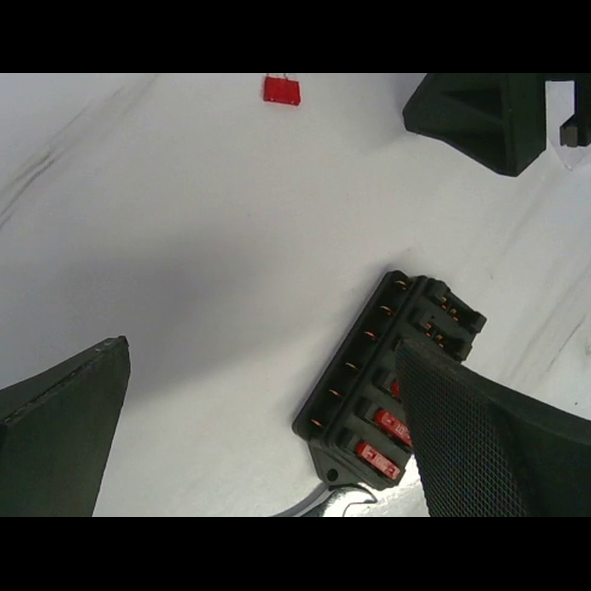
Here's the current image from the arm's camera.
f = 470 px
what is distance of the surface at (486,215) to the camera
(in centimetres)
Approx. 26.9 cm.
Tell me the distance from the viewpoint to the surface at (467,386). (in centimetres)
Approx. 10.4 cm.
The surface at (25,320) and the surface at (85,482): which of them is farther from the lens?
The surface at (25,320).
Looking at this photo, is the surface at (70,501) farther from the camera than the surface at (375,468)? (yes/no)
No.
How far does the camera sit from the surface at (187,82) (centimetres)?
Approx. 22.2 cm.
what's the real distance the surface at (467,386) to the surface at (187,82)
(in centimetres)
Approx. 19.1 cm.
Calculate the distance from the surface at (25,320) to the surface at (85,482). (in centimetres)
Approx. 10.2 cm.
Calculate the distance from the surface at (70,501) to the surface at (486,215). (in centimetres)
Approx. 24.5 cm.
